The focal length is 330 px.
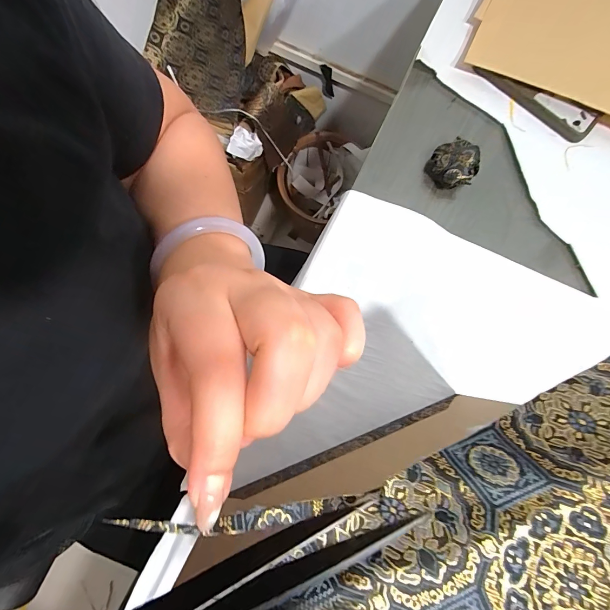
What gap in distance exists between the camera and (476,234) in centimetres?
36.9

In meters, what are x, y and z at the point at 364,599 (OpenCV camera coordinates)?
(0.022, 0.108, 0.121)

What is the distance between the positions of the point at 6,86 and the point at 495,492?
0.274 metres

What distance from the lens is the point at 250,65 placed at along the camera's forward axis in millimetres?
769

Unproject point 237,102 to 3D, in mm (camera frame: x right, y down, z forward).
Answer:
(-149, -445, 730)

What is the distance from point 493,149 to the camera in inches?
15.49

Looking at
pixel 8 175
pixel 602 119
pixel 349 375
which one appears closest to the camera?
pixel 8 175

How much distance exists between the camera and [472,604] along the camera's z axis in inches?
4.84

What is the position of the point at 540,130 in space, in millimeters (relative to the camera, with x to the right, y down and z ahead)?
(283, -210, 399)

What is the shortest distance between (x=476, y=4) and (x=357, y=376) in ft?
1.518

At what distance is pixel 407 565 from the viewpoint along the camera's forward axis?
0.411 ft

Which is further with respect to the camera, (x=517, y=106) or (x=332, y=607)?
(x=517, y=106)

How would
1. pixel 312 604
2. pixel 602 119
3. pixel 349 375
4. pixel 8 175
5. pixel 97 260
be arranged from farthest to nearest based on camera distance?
pixel 602 119, pixel 349 375, pixel 97 260, pixel 8 175, pixel 312 604

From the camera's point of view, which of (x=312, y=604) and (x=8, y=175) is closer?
(x=312, y=604)

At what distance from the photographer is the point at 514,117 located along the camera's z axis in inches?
15.81

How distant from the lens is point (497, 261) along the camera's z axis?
14.66 inches

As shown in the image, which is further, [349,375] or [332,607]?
[349,375]

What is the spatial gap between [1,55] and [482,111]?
0.450 metres

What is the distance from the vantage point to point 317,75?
0.819 metres

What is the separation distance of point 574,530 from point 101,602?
4.030 ft

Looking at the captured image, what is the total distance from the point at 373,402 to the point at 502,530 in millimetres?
206

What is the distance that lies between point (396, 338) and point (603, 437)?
203 millimetres

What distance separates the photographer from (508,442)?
0.147m
